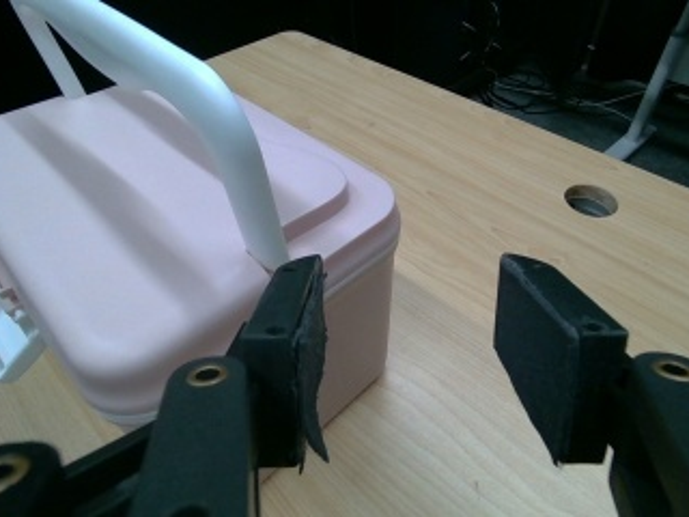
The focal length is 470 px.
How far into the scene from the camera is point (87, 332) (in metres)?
0.161

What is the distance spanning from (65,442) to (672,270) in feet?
1.517

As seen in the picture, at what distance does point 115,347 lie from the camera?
157mm

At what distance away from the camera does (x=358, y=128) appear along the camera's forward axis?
1.776ft

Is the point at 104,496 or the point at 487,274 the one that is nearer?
the point at 104,496

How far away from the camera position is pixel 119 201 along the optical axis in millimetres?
208

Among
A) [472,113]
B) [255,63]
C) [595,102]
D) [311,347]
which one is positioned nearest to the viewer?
[311,347]

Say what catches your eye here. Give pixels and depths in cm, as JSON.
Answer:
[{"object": "box", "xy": [132, 235], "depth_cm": 19.3}]

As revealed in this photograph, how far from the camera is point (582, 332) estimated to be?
2.66 inches

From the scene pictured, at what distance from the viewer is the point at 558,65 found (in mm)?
1886

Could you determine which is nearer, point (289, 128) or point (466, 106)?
point (289, 128)

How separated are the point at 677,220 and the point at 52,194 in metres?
0.479

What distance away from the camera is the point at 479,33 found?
5.889ft

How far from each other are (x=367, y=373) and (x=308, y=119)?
14.08 inches

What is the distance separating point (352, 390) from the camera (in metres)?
0.293

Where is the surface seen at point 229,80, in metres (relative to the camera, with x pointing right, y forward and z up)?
(-0.154, 0.637, 0.239)

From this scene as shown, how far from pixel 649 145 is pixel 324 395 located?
181.4 centimetres

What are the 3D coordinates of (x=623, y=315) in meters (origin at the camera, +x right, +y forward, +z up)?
(0.212, 0.342, -0.043)
